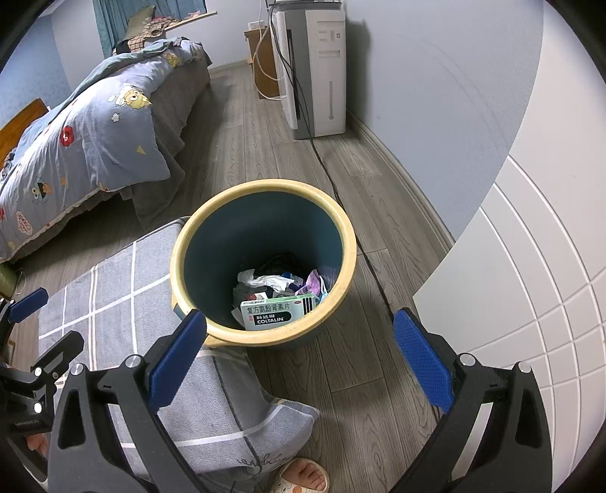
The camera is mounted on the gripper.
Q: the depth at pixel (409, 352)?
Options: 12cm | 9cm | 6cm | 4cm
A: 9cm
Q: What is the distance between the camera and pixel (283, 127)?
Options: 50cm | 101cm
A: 101cm
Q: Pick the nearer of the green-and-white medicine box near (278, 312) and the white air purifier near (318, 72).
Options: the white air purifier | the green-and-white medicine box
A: the green-and-white medicine box
